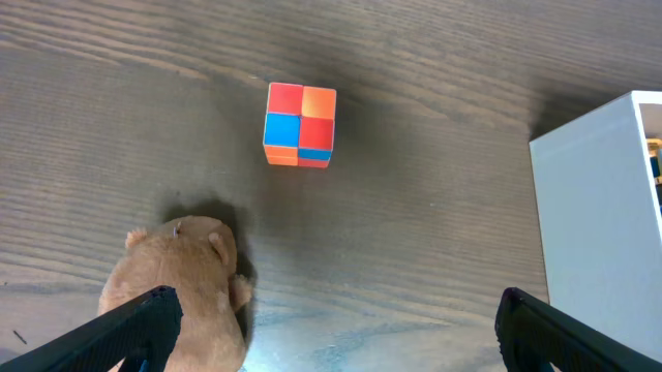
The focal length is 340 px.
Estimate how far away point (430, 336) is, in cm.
27.1
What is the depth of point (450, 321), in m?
0.275
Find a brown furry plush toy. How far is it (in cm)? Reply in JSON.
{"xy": [180, 256], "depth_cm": 19.3}
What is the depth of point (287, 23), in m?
0.314
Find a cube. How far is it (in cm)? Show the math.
Position in the image: (300, 122)
Edges: (264, 122), (334, 129)
Size in the image = sqrt((334 - 264)^2 + (129 - 122)^2) = 70 px
Real size: about 5.0 cm
Depth = focal length * real size / size in the image = 340 * 5.0 / 70 = 24.3 cm
